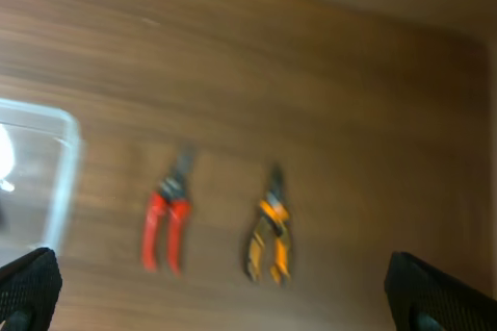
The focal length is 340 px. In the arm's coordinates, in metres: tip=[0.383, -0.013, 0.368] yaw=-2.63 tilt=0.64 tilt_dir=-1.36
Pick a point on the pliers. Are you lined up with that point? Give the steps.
Pliers: at (169, 200)
Going straight down, the gripper lands at: (163, 216)
Error right in the image ≈ 0.008 m
Error up in the image ≈ 0.021 m
Image right, in the arm's axes = (cos(yaw), sin(yaw)) = (cos(-2.63), sin(-2.63)) = (-0.872, -0.490)
Image up, in the arm's axes = (-sin(yaw), cos(yaw)) = (0.490, -0.872)
Move = error right × image right + error up × image up = 0.008 × (-0.872, -0.490) + 0.021 × (0.490, -0.872) = (0.003, -0.022) m
New position = tip + move = (0.383, -0.013) + (0.003, -0.022) = (0.386, -0.035) m
Length of the move = √(0.003² + (-0.022)²) = 0.022 m
Lined up (within 0.02 m)? 0.022 ≥ 0.02, so no
